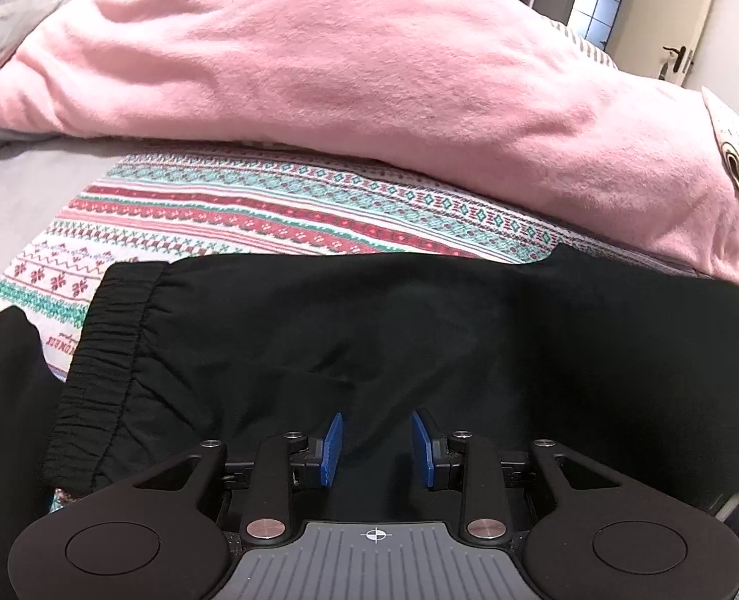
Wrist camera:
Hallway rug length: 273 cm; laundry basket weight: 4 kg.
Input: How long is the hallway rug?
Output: 273 cm
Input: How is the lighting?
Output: Bright and fairly even.
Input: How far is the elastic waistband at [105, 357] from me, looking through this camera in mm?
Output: 158
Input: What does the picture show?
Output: A gripper with blue-tipped jaws is over a black garment on a patterned bed cover, with a pink blanket behind it.
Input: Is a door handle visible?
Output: Yes, in the background.
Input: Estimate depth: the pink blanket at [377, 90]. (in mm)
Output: 313
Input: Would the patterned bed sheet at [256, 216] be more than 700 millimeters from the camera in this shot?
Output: No
